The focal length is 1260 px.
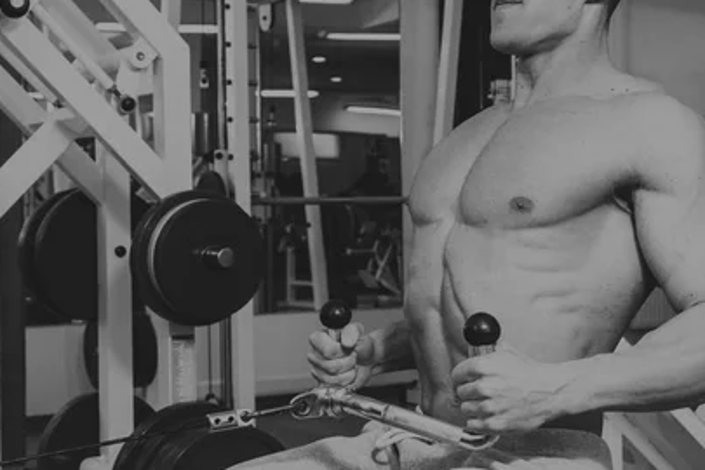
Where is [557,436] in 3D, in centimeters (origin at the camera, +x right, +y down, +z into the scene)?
(23, 22, 140)

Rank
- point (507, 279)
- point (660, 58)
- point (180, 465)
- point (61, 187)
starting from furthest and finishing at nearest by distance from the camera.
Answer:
point (660, 58) → point (61, 187) → point (180, 465) → point (507, 279)

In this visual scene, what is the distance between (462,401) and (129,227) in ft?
6.55

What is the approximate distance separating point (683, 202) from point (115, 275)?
6.33 ft

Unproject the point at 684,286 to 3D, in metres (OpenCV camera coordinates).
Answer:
(0.36, 0.05, 1.34)

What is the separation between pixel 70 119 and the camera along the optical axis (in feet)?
9.63

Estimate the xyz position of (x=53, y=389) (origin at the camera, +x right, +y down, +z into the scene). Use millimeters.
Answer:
(-1208, 621, 5160)

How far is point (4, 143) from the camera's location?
4396mm

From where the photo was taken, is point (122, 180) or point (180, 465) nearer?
point (180, 465)

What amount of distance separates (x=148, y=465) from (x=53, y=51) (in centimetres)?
92

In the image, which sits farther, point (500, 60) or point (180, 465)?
point (500, 60)

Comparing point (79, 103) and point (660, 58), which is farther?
point (660, 58)

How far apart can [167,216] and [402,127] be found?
3516mm

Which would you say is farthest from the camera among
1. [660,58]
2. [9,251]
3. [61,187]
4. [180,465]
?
[660,58]

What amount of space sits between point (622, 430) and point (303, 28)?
10.5ft

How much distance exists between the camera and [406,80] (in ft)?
20.2

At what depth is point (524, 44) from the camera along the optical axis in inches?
61.1

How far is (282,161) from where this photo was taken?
5.83 m

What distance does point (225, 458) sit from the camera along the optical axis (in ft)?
8.74

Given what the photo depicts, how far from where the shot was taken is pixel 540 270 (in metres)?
1.44

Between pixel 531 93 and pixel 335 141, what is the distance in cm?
438

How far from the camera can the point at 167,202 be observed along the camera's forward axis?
274cm

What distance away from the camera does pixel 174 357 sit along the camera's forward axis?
3074 mm
